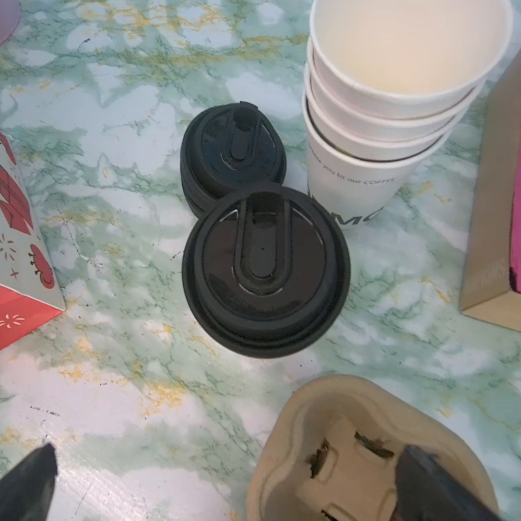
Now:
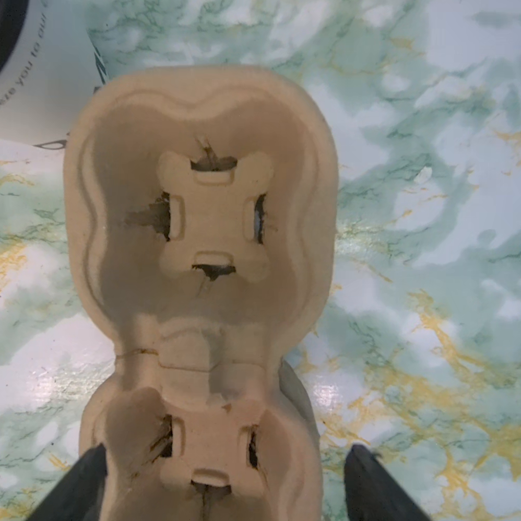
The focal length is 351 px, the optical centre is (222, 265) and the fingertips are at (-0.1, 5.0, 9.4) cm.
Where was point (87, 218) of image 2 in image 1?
[285, 450]
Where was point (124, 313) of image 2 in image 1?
out of view
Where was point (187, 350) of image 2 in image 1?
out of view
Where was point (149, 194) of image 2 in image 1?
[319, 441]
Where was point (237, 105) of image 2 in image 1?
[429, 446]
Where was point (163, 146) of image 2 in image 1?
[343, 413]
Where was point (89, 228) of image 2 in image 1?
[283, 457]
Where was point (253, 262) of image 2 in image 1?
out of view
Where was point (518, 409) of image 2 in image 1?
out of view
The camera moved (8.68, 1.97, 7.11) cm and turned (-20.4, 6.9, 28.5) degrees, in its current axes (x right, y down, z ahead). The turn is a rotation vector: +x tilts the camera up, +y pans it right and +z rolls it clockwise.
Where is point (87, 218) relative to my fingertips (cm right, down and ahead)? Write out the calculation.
Match in image 1: (285, 450)
Lens distortion: small
Corrected for the turn = (285, 450) rotated by (20.4, -6.9, -28.5) degrees = (282, 277)
Disparity in x = 282 - 87 = 195 px
Pixels from centre = 282 - 222 = 60 px
Depth = (focal length * move right - pixels from centre * move ahead) / disparity = (351 * 8.68 - 60 * 7.11) / 195 = (3046.68 - 426.6) / 195 = 2620.08 / 195 = 13.4 cm
Right of the camera = (x - centre x) * depth / focal length = (87 - 222) * 13.4 / 351 = -5.2 cm
Down from the camera = (y - centre y) * depth / focal length = (218 - 265) * 13.4 / 351 = -1.8 cm
From the fingertips = (right, down, depth) - fingertips = (-5.2, -1.8, 13.4) - (-0.1, 5.0, 9.4) = (-5.1, -6.8, 4.0) cm
Between the fingers? no
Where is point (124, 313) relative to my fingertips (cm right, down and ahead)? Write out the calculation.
Match in image 1: out of view, so can't triangulate
Depth ~ 14.6 cm
Right of the camera = (x - centre x) * depth / focal length = (124 - 222) * 14.6 / 351 = -4.1 cm
Down from the camera = (y - centre y) * depth / focal length = (313 - 265) * 14.6 / 351 = 2.0 cm
From the fingertips = (right, down, depth) - fingertips = (-4.1, 2.0, 14.6) - (-0.1, 5.0, 9.4) = (-4.0, -3.0, 5.2) cm
Between the fingers? no
